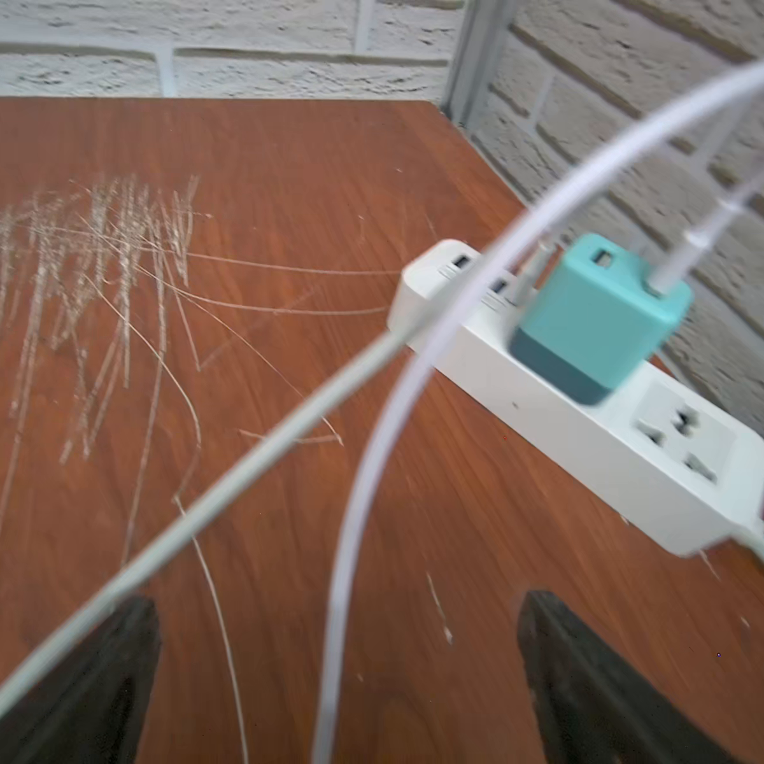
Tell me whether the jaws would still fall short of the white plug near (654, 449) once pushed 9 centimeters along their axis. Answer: No
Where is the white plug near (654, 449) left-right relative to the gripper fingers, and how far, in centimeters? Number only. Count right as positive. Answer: 12.0
